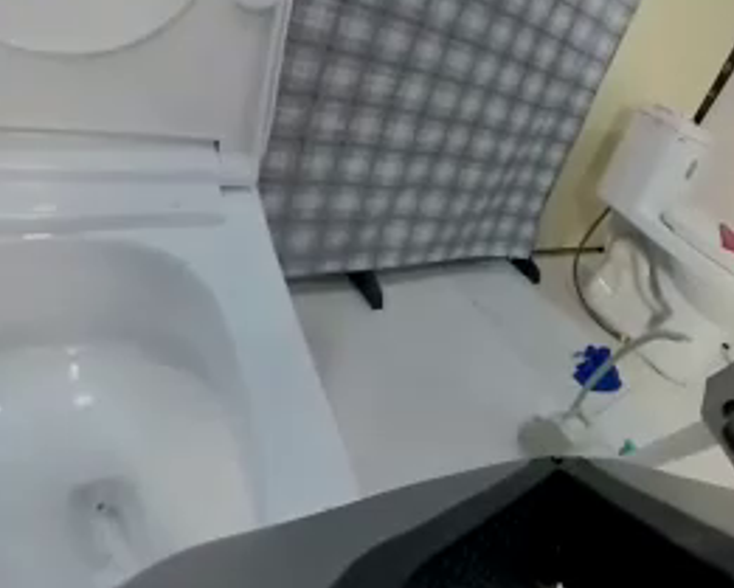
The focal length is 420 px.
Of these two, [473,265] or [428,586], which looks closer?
[428,586]

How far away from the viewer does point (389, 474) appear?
707mm

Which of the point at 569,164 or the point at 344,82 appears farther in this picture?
the point at 569,164

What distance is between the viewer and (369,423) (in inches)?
30.59

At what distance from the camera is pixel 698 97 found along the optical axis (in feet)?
3.613

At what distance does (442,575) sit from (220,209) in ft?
1.222

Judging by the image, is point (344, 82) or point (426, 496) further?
point (344, 82)

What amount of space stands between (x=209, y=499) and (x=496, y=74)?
85.6 centimetres

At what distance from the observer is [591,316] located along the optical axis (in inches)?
47.41

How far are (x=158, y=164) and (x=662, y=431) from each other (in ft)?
3.746

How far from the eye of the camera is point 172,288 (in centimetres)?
35.6

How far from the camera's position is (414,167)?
883 millimetres

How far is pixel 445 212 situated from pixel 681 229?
2.088ft

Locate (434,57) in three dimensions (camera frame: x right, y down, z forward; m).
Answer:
(0.101, -0.438, 0.719)

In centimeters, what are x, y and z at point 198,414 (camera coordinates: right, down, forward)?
(-15.9, 11.1, 41.4)

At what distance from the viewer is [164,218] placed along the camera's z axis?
14.37 inches

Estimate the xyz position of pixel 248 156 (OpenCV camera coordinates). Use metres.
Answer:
(-0.118, -0.128, 0.416)

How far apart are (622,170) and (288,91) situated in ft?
2.936

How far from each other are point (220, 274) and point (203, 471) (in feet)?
0.656

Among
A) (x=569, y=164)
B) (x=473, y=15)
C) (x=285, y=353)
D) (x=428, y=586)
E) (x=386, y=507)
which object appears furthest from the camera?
(x=569, y=164)

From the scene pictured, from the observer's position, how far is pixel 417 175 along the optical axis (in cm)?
90.3

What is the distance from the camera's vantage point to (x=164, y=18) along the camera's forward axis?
1.030 ft

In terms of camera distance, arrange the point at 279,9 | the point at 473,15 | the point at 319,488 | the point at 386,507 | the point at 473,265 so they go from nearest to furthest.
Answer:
1. the point at 386,507
2. the point at 319,488
3. the point at 279,9
4. the point at 473,15
5. the point at 473,265
